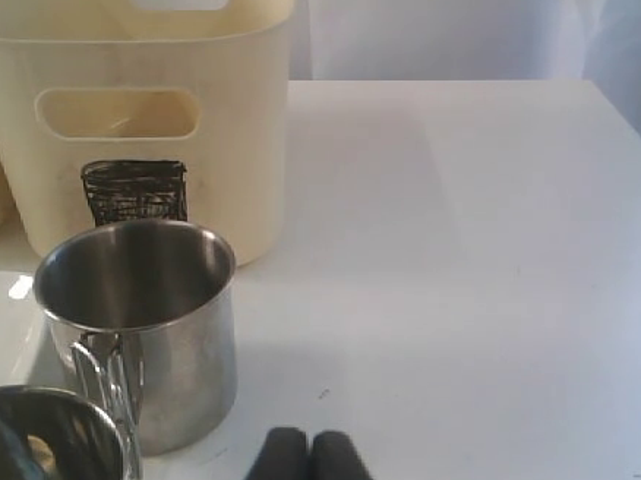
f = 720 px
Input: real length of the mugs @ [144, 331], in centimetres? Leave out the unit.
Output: 11.7
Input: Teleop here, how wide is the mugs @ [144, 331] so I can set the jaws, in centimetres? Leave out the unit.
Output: 7.9
